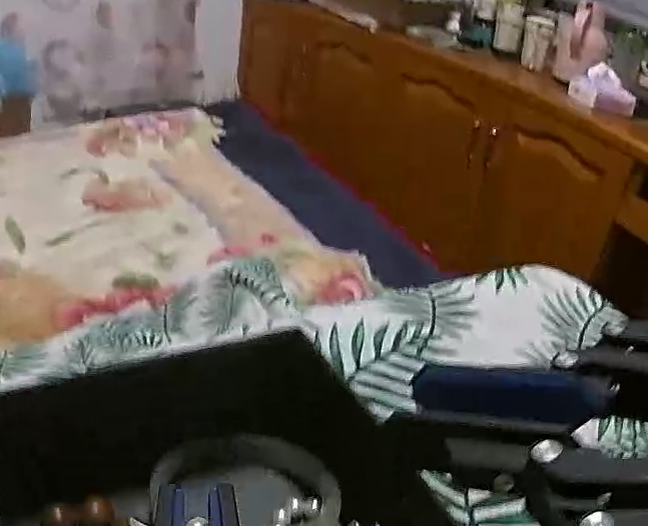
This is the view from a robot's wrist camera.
Say the depth of the spot at pixel (478, 432).
=> Around 154 millimeters.
how far behind the spot at pixel (529, 393), depth-wise, is the spot at pixel (480, 273)?
=> Around 1396 millimeters.
in the picture how much farther away the spot at pixel (139, 11) is than the spot at pixel (324, 445)
=> Around 1661 millimeters.
